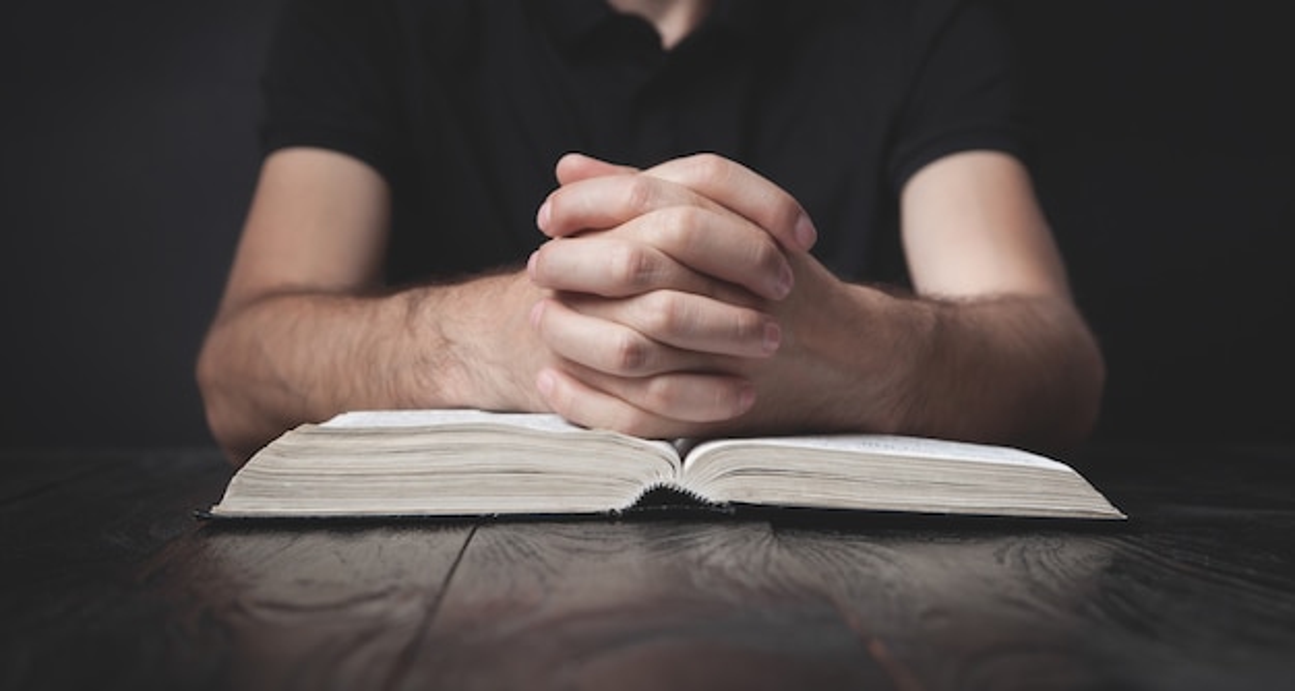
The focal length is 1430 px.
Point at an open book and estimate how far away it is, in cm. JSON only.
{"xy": [627, 472], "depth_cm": 47.0}
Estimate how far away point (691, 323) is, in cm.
49.1
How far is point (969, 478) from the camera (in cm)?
47.6
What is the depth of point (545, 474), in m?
0.472
